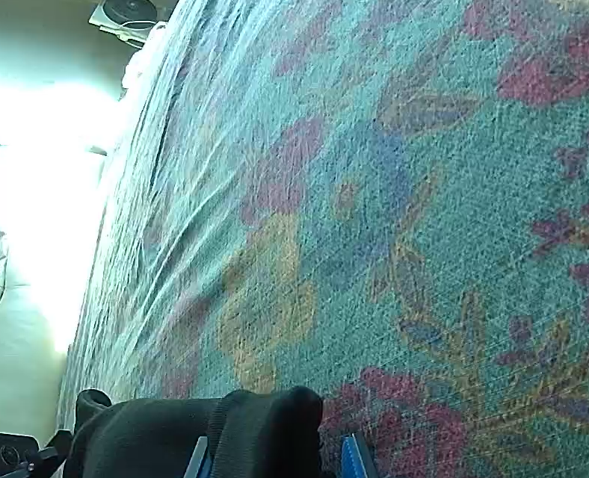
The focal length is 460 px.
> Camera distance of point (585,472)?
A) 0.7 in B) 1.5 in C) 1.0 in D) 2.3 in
D
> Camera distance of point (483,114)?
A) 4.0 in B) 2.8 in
A
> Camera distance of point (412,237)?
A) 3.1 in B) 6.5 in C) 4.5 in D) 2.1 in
C
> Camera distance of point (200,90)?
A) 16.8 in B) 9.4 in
A
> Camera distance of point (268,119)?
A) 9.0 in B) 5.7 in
A
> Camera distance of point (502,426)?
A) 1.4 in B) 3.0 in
B
